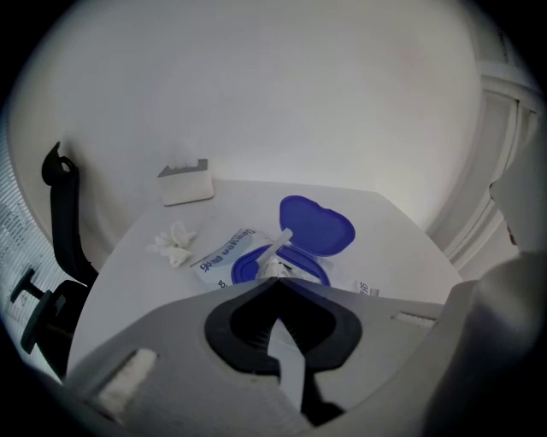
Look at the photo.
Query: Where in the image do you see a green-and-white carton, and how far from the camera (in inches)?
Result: The camera can't see the green-and-white carton from here.
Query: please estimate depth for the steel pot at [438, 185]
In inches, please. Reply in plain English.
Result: This photo doesn't show any steel pot.
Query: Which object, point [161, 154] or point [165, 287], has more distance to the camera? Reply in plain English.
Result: Point [161, 154] is the farther one.
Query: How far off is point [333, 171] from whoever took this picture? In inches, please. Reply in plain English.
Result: Maybe 15.8 inches.
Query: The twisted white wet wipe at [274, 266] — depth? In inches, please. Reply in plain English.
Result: It's 5.1 inches away.
